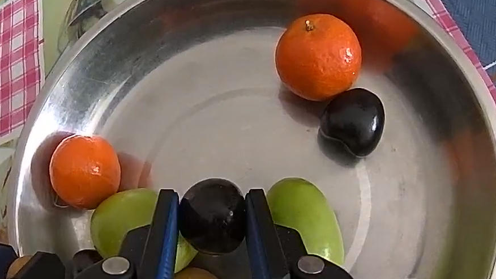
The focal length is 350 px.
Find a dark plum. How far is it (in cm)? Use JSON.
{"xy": [213, 208], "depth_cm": 11.5}
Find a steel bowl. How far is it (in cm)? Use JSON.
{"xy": [175, 77], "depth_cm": 19.2}
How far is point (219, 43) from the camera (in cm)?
19.1
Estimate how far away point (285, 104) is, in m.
0.174
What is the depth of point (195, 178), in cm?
17.2
